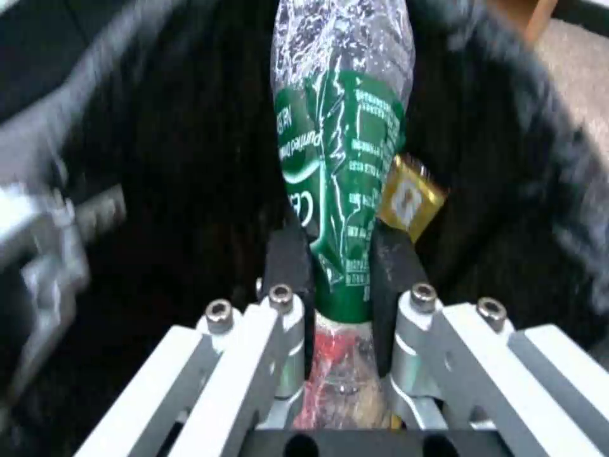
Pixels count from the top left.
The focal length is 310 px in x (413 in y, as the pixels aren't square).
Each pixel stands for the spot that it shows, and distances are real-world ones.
* **est. distance the point at x=437, y=149 to the point at x=557, y=212:** 78 millimeters
* **depth of the point at x=302, y=146:** 109 millimeters
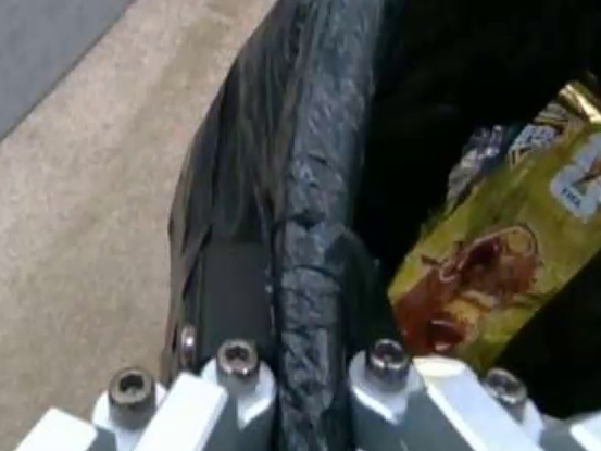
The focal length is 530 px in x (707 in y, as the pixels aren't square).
* **est. distance the point at x=477, y=233 to the point at x=453, y=208:** 14 millimeters
* **depth of the point at x=16, y=20:** 472 millimeters
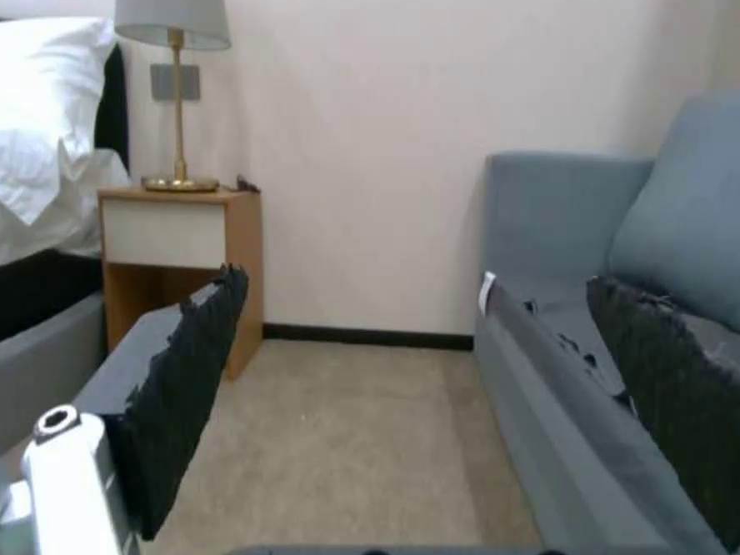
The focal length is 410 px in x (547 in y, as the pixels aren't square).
* **est. distance the point at x=549, y=265 to the point at x=693, y=49:** 765 millimeters
* **depth of the point at x=549, y=265:** 1334 millimeters
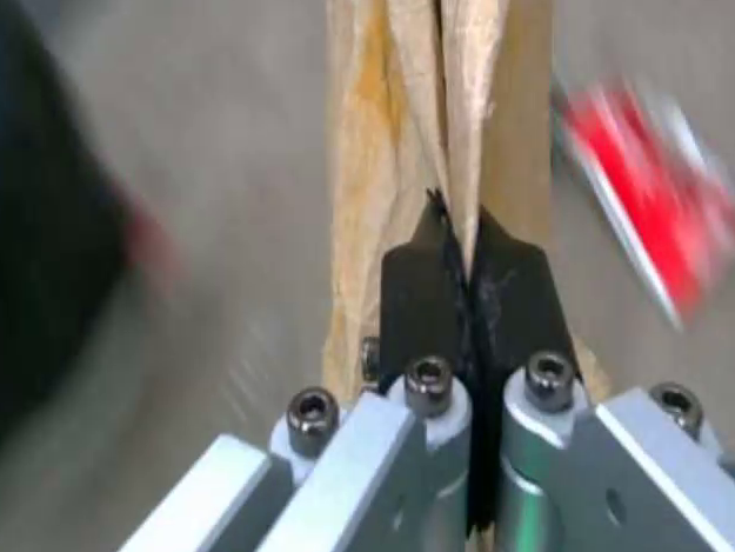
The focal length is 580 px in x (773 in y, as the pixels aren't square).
* **est. distance the point at x=574, y=283 to the point at x=703, y=233:** 103 millimeters
* **depth of the point at x=703, y=233:** 436 millimeters
